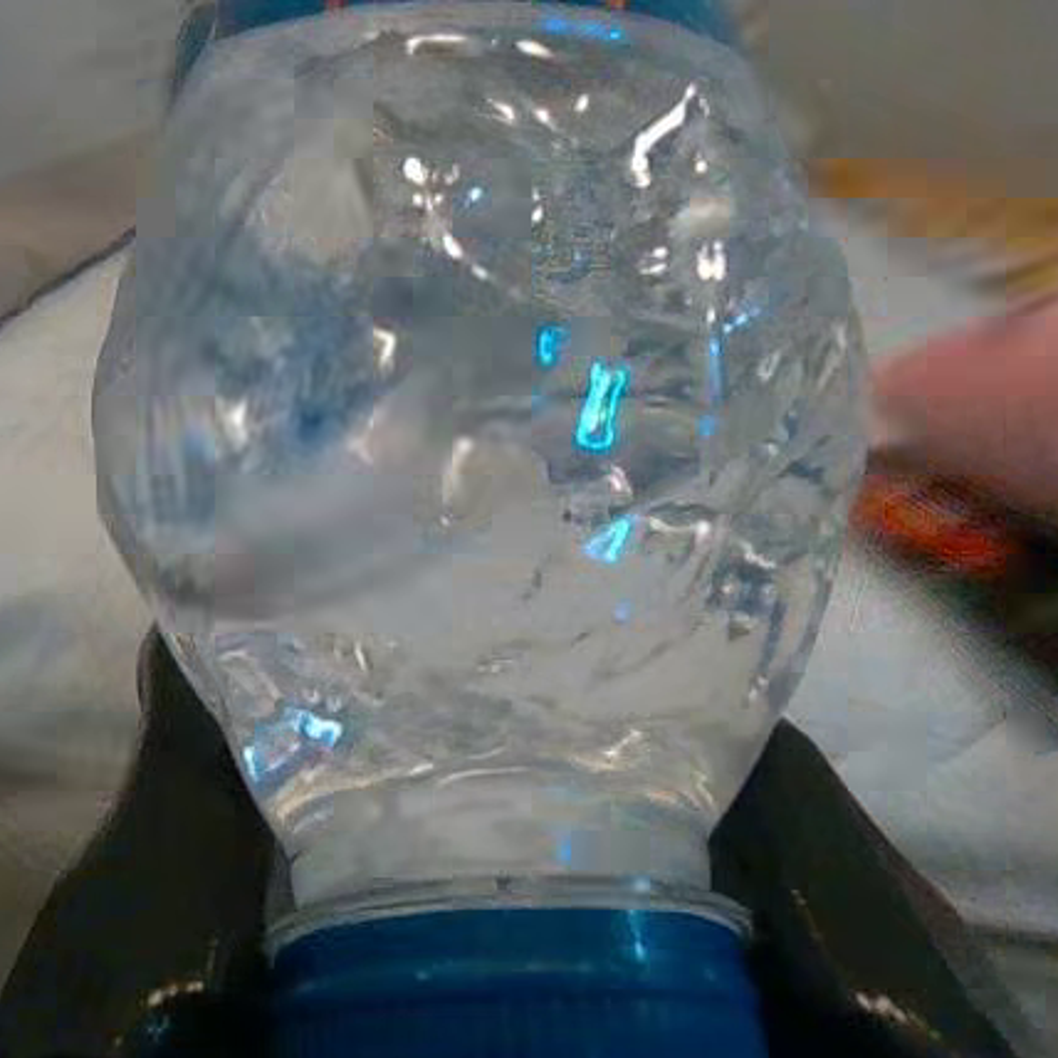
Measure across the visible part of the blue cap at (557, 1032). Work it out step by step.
Physical size ≈ 2.9 cm
Edge pixels: (275, 1032), (760, 1032)
Size in pixels = 760 - 275 = 485 px
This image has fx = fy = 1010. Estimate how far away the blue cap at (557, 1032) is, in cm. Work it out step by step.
Distance = focal length · physical size / size in pixels = 1010 · 2.9 / 485 = 6.0 cm
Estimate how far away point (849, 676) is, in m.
0.408
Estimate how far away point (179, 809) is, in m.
0.065
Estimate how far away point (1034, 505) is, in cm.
48.4
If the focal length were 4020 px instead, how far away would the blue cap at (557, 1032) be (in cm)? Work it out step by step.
Distance = focal length · physical size / size in pixels = 4020 · 2.9 / 485 = 24.0 cm
